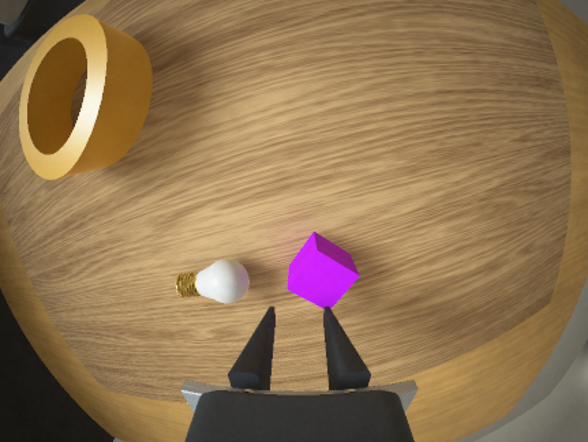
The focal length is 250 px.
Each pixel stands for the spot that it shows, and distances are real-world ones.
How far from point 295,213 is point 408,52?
131 millimetres

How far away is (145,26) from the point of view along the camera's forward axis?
0.373 feet

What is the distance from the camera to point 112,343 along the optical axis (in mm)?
203

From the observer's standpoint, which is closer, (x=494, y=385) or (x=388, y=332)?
(x=388, y=332)

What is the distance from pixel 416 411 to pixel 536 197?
0.302 meters

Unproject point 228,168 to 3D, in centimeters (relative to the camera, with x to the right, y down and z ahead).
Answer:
(-4.0, -3.2, 14.5)

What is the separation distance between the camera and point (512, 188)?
0.143 m

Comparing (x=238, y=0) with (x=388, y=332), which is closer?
(x=238, y=0)

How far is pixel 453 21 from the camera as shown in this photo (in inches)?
4.23

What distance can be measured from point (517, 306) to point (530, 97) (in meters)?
0.214

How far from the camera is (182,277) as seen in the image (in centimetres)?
15.1

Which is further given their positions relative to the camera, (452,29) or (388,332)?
(388,332)

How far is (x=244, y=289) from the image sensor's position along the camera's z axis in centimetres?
14.7

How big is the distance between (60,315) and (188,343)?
210 millimetres

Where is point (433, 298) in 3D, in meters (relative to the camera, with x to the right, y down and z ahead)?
(0.114, 0.064, 0.172)

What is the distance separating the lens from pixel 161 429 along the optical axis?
0.276 m

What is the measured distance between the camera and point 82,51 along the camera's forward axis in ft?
0.322
